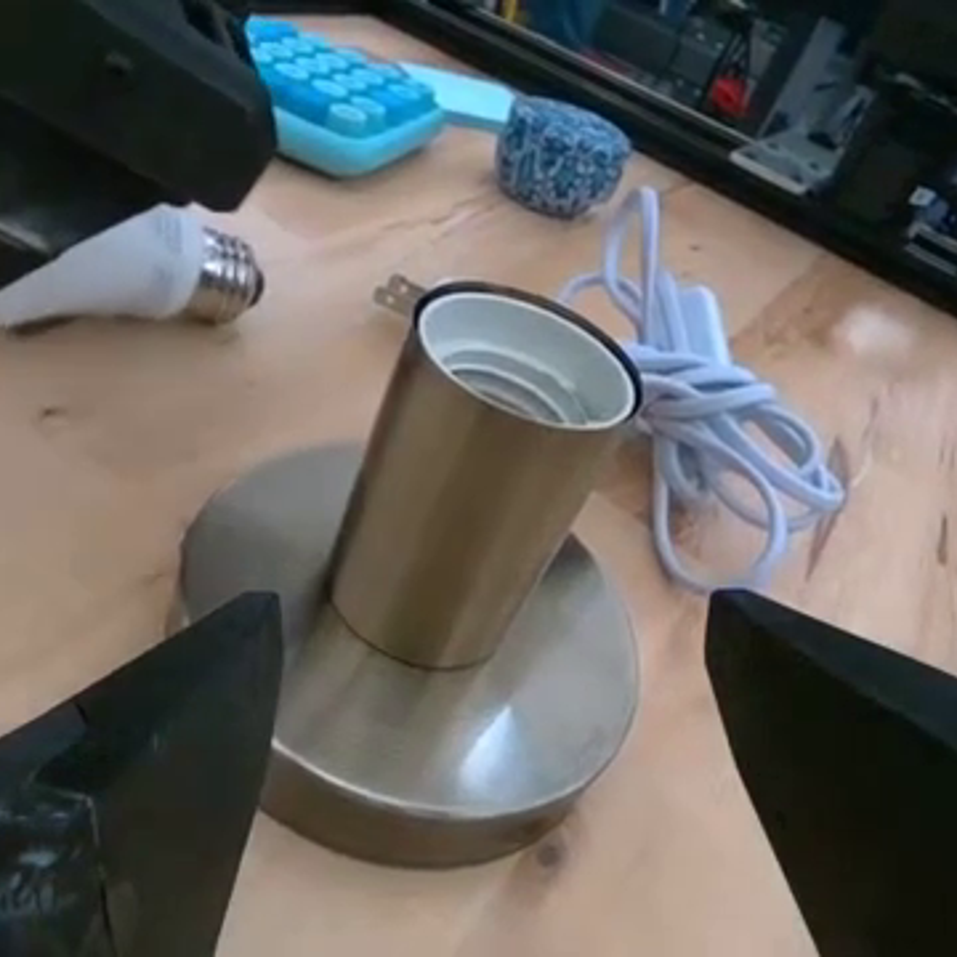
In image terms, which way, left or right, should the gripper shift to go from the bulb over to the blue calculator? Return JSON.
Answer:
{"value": "right"}
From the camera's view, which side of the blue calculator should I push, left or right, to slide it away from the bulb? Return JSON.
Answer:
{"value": "left"}
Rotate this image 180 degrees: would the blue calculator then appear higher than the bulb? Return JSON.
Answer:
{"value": "no"}
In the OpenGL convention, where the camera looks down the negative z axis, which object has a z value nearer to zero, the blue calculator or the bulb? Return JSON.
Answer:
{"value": "the bulb"}
